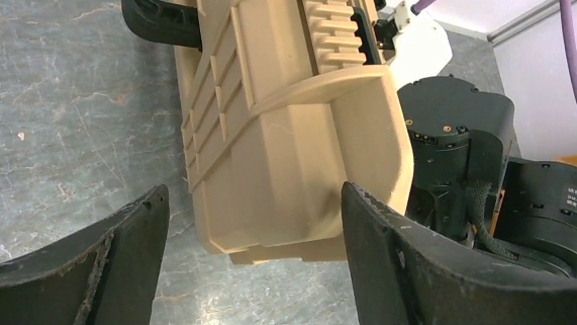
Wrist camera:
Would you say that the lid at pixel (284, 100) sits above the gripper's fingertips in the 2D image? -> Yes.
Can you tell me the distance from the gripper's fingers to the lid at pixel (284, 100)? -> The gap is 1.5 in.
